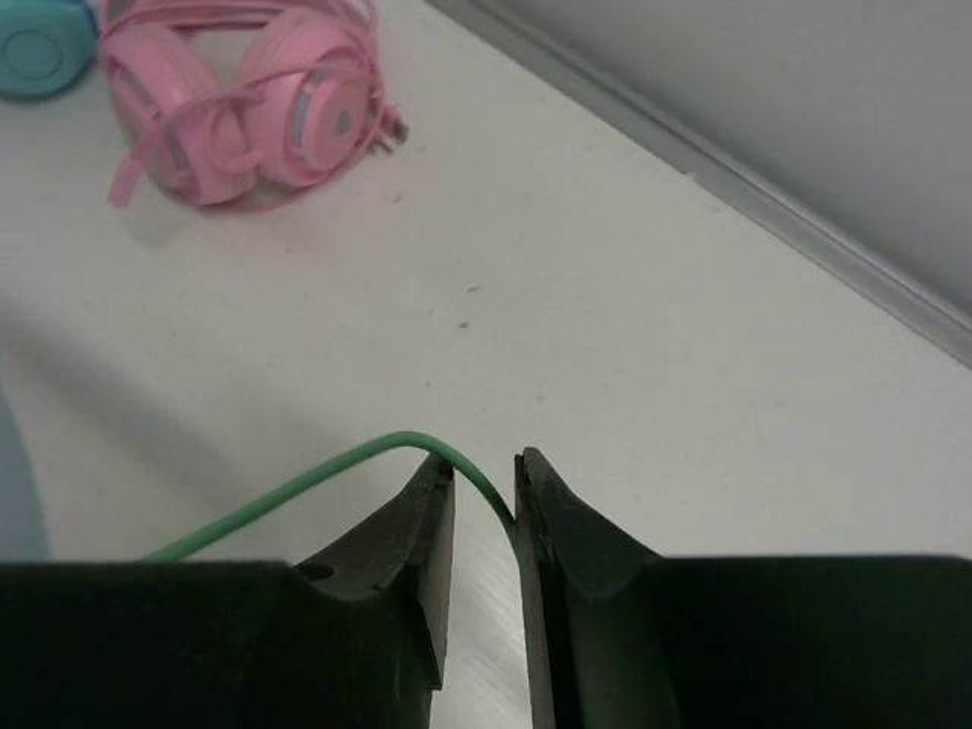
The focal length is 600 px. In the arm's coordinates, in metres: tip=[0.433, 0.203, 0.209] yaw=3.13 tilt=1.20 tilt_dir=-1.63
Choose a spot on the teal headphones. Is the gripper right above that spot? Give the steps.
Teal headphones: at (46, 38)
Where the gripper would land: (451, 536)
Gap right in the picture ≈ -0.270 m
Gap up in the picture ≈ 0.309 m
Picture right, in the arm's axes = (cos(yaw), sin(yaw)) = (cos(3.13), sin(3.13)) = (-1.000, 0.012)
Picture up, in the arm's axes = (-sin(yaw), cos(yaw)) = (-0.012, -1.000)
Move = gap right × picture right + gap up × picture up = -0.270 × (-1.000, 0.012) + 0.309 × (-0.012, -1.000) = (0.266, -0.312) m
New position = tip + move = (0.433, 0.203) + (0.266, -0.312) = (0.699, -0.109) m
Distance to move = √(0.266² + (-0.312)²) = 0.410 m
Lined up (within 0.02 m)? 0.410 ≥ 0.02, so no
